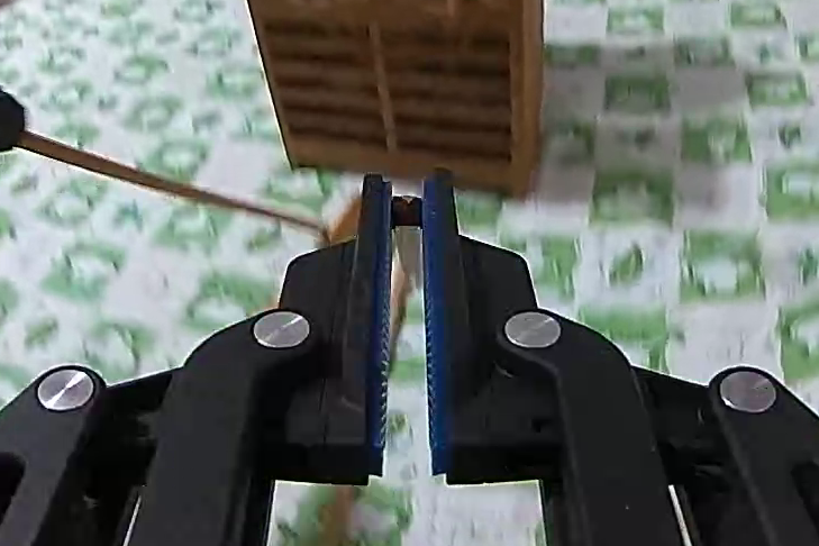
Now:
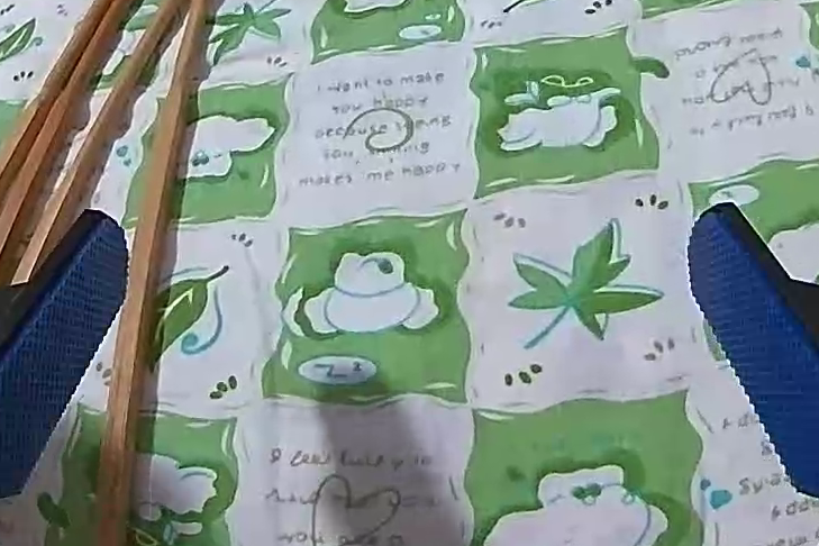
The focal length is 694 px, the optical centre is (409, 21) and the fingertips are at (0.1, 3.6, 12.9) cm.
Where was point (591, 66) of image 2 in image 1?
[642, 331]
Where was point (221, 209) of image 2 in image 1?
[417, 378]
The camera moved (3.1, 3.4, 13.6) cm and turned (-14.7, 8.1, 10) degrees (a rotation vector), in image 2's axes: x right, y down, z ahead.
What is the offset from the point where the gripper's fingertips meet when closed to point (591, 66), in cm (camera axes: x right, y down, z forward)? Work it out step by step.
In image 1: (642, 331)
Lens distortion: too large to triangulate
Estimated depth ≈ 17.5 cm
Right of the camera = (x - centre x) × depth / focal length = (591 - 409) × 17.5 / 694 = 4.6 cm
Down from the camera = (y - centre y) × depth / focal length = (66 - 21) × 17.5 / 694 = 1.1 cm
Offset = (right, down, depth) - fingertips = (4.6, 1.1, 17.5) - (0.1, 3.6, 12.9) = (4.5, -2.5, 4.6) cm
Between the fingers? no
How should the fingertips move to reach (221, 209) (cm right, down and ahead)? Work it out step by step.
In image 1: (417, 378)
Lens distortion: too large to triangulate
Estimated depth ≈ 16.5 cm
Right of the camera ≈ -4.7 cm
Down from the camera ≈ 4.7 cm
Offset = (right, down, depth) - fingertips = (-4.7, 4.7, 16.5) - (0.1, 3.6, 12.9) = (-4.8, 1.1, 3.6) cm
Between the fingers? no
